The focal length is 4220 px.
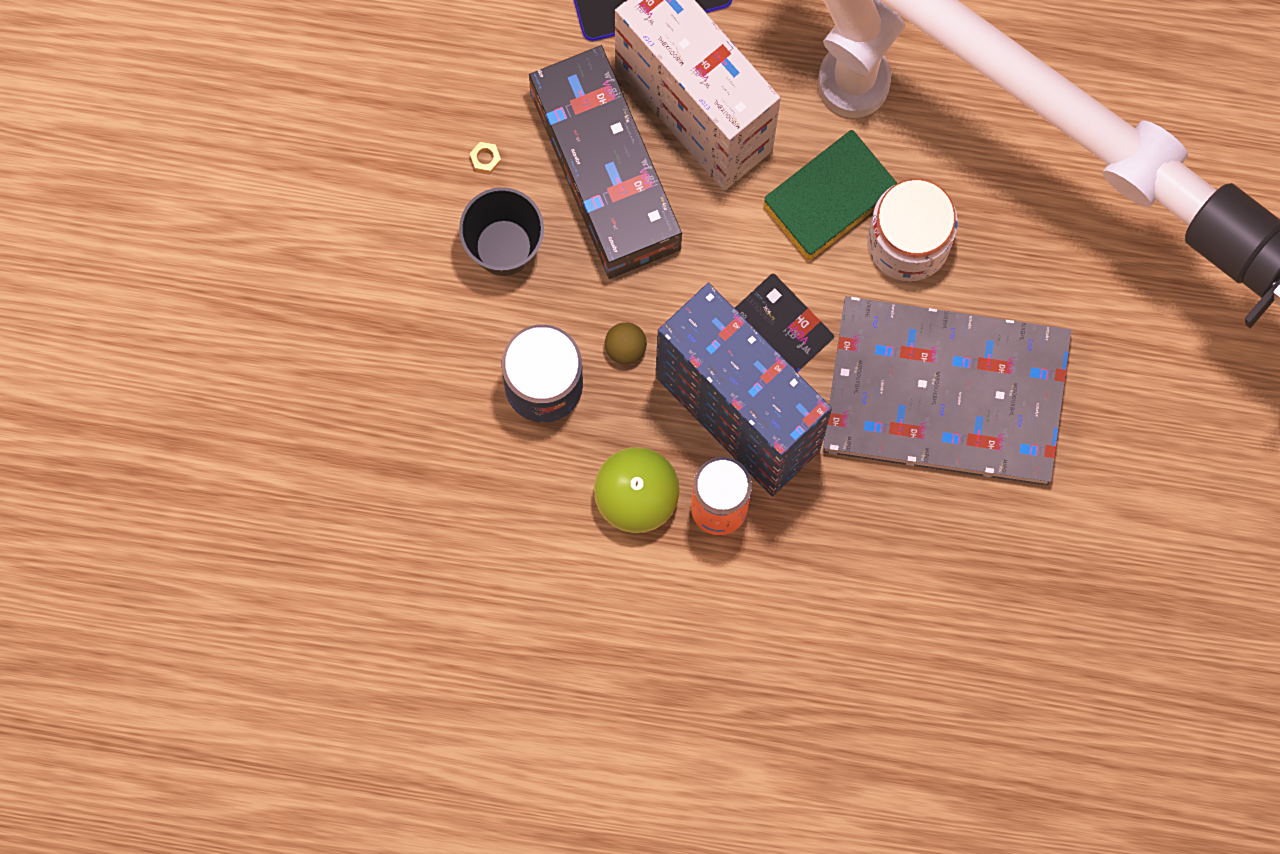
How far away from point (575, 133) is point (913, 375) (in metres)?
0.39

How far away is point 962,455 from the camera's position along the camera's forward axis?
3.95 metres

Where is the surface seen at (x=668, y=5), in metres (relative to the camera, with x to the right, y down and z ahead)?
(0.026, -0.384, 3.842)

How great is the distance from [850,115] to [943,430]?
31.8 cm

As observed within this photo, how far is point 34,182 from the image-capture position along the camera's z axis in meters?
4.02

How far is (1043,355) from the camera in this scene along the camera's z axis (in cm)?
396.9

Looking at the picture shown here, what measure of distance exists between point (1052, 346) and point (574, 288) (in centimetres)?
45.5

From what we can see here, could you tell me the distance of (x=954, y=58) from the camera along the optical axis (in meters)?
4.04

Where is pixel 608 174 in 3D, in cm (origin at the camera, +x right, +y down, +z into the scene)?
(-2.9, -23.6, 394.6)

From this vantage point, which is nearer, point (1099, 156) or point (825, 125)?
point (1099, 156)

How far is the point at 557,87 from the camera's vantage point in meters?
3.96

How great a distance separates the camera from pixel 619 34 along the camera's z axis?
3.91m

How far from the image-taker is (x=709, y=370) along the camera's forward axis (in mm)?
3757

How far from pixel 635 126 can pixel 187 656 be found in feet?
2.13

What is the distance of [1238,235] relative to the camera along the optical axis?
366.2cm

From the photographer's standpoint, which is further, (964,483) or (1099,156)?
(964,483)
